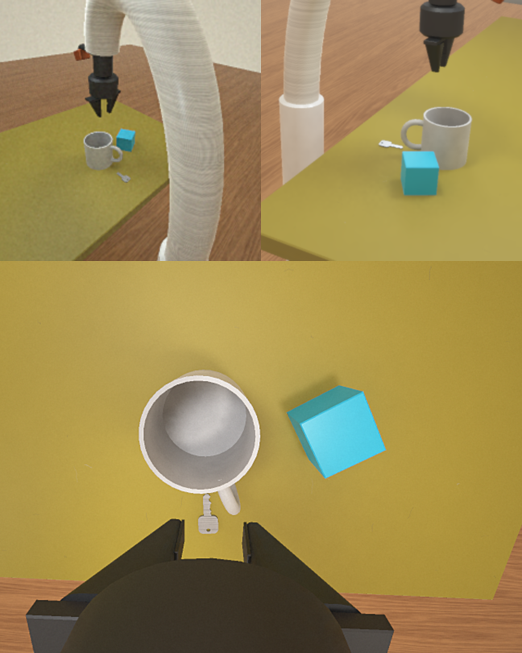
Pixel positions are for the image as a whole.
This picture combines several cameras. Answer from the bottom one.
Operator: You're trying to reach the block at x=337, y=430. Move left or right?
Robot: Right.
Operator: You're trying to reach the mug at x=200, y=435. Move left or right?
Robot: Left.
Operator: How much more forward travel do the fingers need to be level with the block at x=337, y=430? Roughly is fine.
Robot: Around 12cm.
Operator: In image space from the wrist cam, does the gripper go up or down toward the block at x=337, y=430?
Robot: Up.
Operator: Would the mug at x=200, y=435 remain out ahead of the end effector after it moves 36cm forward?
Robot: Nope.
